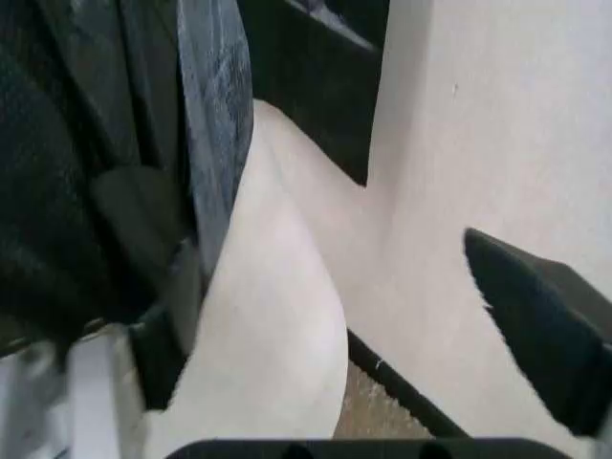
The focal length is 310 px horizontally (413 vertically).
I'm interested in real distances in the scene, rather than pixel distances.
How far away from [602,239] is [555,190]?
0.051 metres

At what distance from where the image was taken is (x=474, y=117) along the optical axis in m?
0.316

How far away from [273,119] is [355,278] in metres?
0.246

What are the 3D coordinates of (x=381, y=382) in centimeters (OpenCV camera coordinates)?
(14.9, 22.0, 59.4)

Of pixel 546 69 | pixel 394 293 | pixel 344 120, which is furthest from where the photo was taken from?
pixel 394 293

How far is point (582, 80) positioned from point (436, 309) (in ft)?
0.864

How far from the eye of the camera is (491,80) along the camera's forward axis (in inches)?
11.60

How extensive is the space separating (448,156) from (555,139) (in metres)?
0.096

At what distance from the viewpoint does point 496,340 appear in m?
0.397

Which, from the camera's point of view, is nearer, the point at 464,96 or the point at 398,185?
the point at 464,96

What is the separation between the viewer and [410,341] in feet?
1.659

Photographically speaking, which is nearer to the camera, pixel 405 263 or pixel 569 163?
pixel 569 163

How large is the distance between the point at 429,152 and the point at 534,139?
101 mm

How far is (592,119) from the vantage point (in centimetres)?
25.7

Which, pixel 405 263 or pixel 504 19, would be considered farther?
pixel 405 263

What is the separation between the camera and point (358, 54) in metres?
0.311

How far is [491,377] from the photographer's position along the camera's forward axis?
0.424 m

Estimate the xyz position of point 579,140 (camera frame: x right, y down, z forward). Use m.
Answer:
(0.241, -0.059, 0.267)

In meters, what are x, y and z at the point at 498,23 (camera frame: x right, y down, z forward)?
(0.175, -0.139, 0.274)

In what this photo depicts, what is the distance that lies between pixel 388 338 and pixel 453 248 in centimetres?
20.1

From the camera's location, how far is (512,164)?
309mm

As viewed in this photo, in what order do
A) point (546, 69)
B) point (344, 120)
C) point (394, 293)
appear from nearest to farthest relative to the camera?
point (546, 69)
point (344, 120)
point (394, 293)

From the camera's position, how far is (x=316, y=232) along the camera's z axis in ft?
1.824
